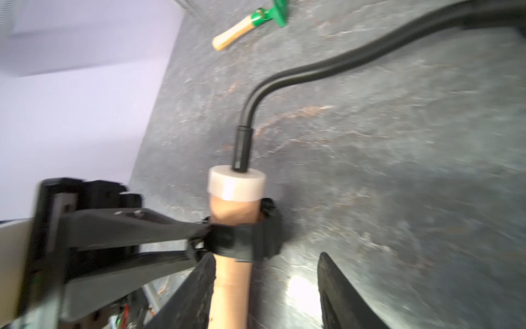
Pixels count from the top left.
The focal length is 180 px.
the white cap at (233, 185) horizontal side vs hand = left
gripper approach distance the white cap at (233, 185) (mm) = 52
